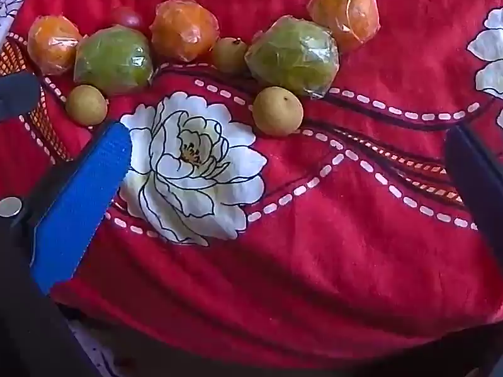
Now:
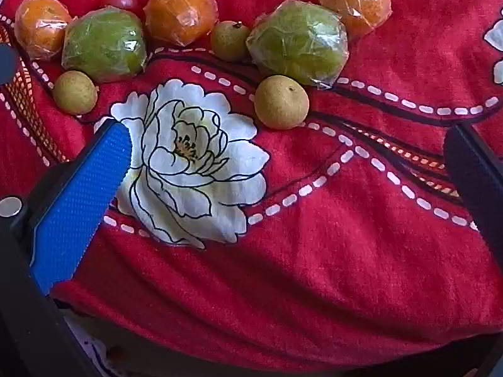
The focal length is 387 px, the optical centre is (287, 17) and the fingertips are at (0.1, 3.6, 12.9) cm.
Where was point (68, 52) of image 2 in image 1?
[79, 68]
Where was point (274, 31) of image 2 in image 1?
[270, 46]
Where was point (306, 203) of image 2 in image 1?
[300, 202]
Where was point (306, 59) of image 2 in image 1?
[299, 71]
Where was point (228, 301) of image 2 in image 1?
[231, 297]
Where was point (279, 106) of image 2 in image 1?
[275, 114]
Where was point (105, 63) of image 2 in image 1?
[115, 78]
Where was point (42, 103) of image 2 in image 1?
[55, 115]
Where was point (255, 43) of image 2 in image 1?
[253, 57]
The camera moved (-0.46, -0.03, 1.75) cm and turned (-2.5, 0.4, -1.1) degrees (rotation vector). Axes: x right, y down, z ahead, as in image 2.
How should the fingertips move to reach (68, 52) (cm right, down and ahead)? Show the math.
In image 1: (79, 68)
Lens distortion: too large to triangulate
Estimated depth ≈ 19.9 cm
Right of the camera ≈ -12.8 cm
Down from the camera ≈ 2.0 cm
From the fingertips = (right, down, depth) - fingertips = (-12.8, 2.0, 19.9) - (0.1, 3.6, 12.9) = (-12.9, -1.6, 7.0) cm
Would closing now pinch that exact spot? no
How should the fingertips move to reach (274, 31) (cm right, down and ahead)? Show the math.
In image 1: (270, 46)
Lens distortion: small
Corrected for the turn = (270, 46) rotated by (2.5, -0.4, 1.1) degrees = (267, 29)
Disparity in x = 267 - 274 = -7 px, too small to triangulate
Estimated depth ≈ 18.7 cm
Right of the camera = (x - centre x) × depth / focal length = (274 - 287) × 18.7 / 387 = -0.6 cm
Down from the camera = (y - centre y) × depth / focal length = (31 - 17) × 18.7 / 387 = 0.7 cm
From the fingertips = (right, down, depth) - fingertips = (-0.6, 0.7, 18.7) - (0.1, 3.6, 12.9) = (-0.7, -2.9, 5.8) cm
Would closing now pinch that exact spot? no
